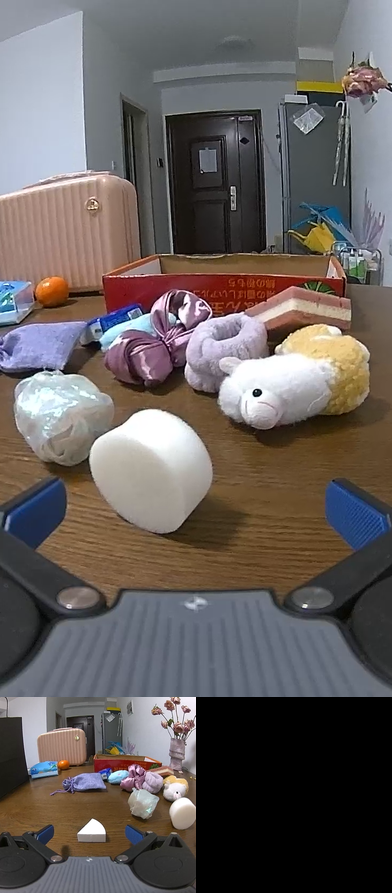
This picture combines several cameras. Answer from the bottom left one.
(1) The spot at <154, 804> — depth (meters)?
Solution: Around 0.196 m.
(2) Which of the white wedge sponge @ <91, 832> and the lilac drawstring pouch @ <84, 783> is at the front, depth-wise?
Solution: Pretty sure it's the white wedge sponge.
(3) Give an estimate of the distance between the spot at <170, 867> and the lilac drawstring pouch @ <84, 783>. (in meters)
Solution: That's roughly 0.313 m.
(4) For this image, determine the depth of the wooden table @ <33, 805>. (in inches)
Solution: 10.5 in.
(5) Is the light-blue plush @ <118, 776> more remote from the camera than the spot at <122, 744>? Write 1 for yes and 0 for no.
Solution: 0
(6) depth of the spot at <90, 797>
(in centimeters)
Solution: That's 30.6 cm.
